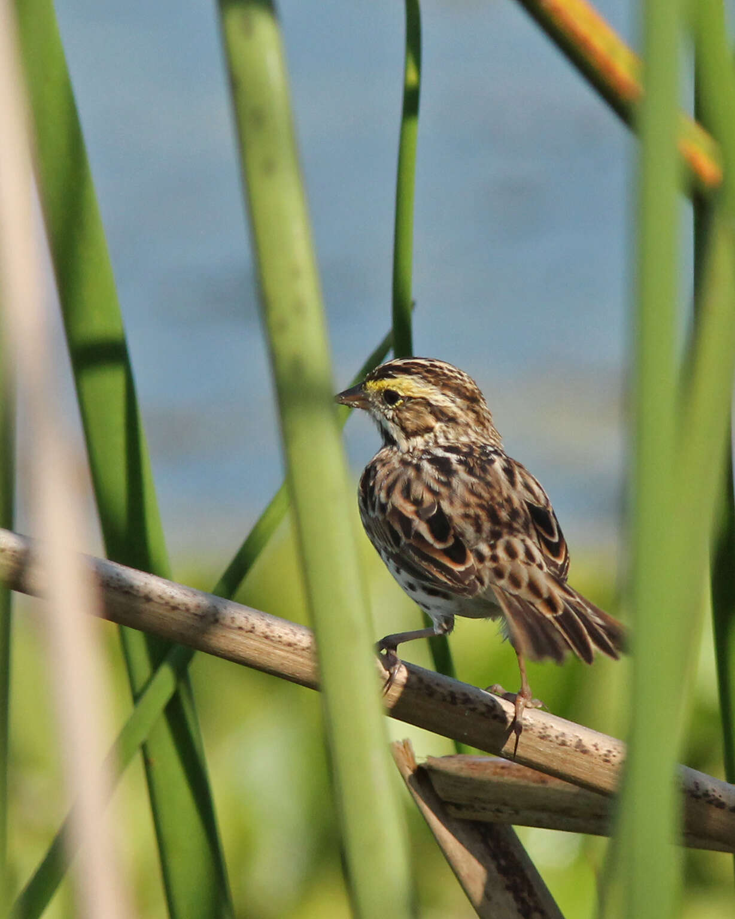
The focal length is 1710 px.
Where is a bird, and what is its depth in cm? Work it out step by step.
Pixel: (468, 523)
Edges: (377, 369), (556, 661)
Span in the image = sqrt((556 - 377)**2 + (661 - 369)**2) = 342 px
True span ~ 11.5 cm
Depth = focal length * true span / span in the image = 1710 * 11.5 / 342 = 57.5 cm
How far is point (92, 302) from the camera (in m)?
0.43
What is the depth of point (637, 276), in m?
0.30
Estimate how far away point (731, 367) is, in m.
0.32
